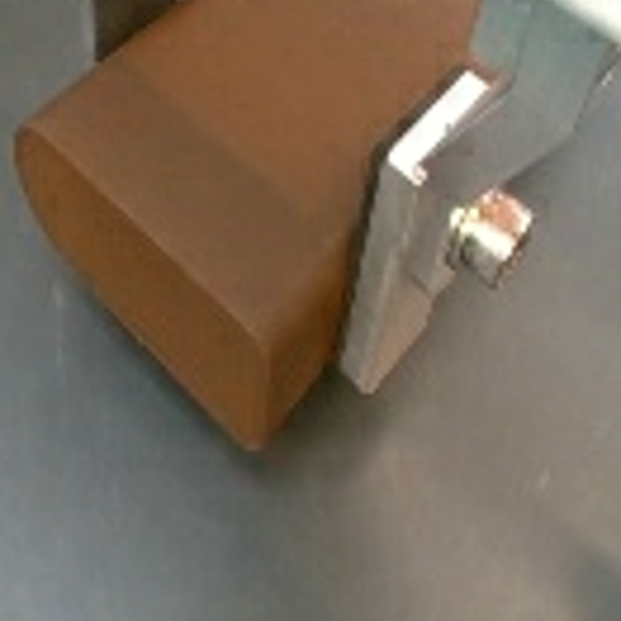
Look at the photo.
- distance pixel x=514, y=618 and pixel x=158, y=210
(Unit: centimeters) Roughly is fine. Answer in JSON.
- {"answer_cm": 8}
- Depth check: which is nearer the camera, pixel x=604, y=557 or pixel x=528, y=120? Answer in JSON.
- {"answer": "pixel x=528, y=120"}
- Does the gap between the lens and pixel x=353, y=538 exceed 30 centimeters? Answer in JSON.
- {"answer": false}
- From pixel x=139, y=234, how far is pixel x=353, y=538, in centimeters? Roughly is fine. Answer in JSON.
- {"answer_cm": 6}
